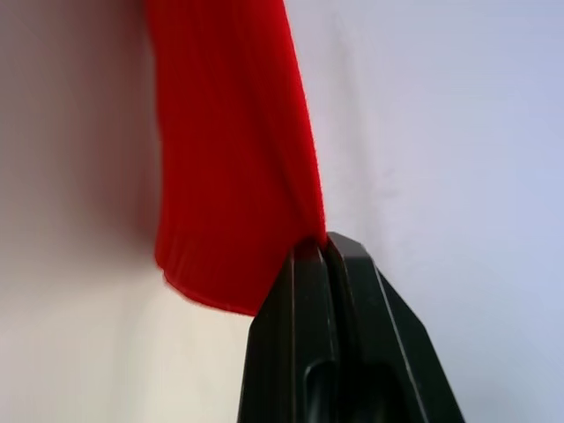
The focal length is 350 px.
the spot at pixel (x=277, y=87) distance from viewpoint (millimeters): 89
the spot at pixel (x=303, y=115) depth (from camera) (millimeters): 88
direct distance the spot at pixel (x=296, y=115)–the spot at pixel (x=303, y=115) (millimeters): 2
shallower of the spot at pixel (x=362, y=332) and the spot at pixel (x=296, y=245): spot at pixel (x=362, y=332)
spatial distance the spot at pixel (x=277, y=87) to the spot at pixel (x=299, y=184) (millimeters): 26
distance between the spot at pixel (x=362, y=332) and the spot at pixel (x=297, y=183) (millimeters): 41
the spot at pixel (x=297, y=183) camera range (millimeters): 89
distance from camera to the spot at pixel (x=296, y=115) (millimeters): 88
